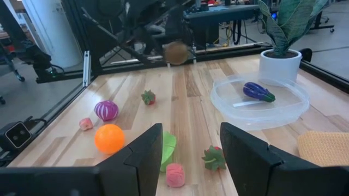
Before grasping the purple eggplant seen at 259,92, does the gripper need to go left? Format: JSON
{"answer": false}

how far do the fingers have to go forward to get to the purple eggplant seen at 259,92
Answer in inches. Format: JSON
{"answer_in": 11.0}

